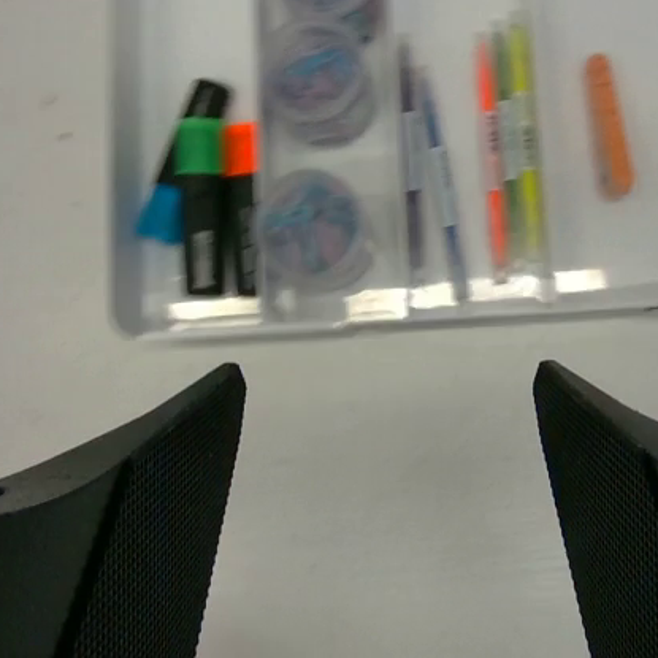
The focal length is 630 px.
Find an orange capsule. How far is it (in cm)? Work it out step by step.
Location: (608, 118)
Endpoints: (598, 54), (619, 196)
Span in the image = sqrt((619 - 598)^2 + (196 - 54)^2) = 144 px
Real span ≈ 8.7 cm
Distance = focal length * real span / span in the image = 630 * 8.7 / 144 = 38.1 cm
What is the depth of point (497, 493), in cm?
36.0
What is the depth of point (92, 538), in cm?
7.6
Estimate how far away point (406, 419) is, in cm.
36.9
